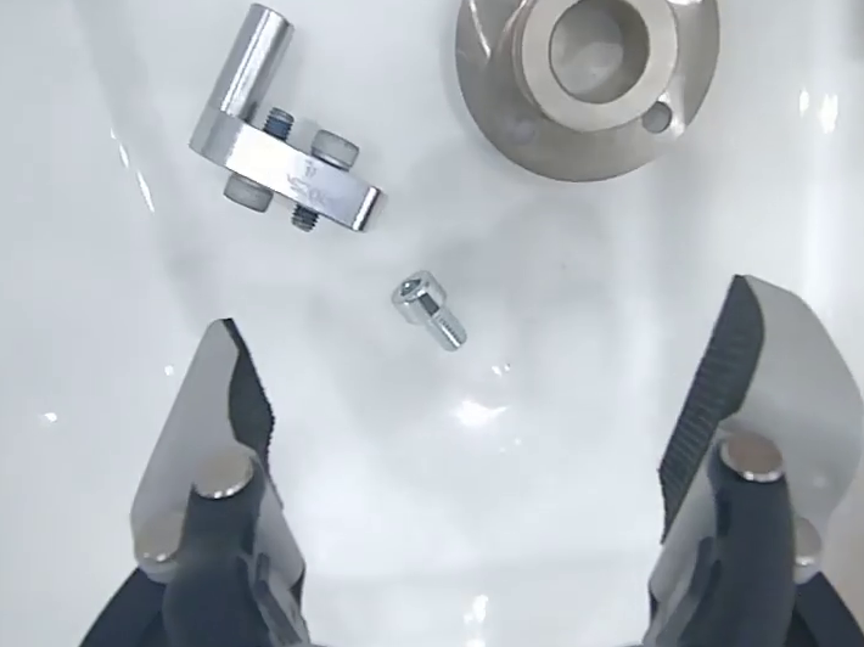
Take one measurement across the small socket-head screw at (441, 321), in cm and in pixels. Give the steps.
Physical size ≈ 2.5 cm
Edges: (404, 281), (462, 344)
Apparent size = √((462 − 404)² + (344 − 281)²) = 86 px
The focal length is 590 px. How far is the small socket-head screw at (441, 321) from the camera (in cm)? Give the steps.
Distance = focal length × physical size / apparent size = 590 × 2.5 / 86 = 17.2 cm
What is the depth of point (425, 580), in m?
0.204
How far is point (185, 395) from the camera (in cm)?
9.8
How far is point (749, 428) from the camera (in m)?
0.087
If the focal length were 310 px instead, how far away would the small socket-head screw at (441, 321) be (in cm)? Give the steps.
Distance = focal length × physical size / apparent size = 310 × 2.5 / 86 = 9.0 cm
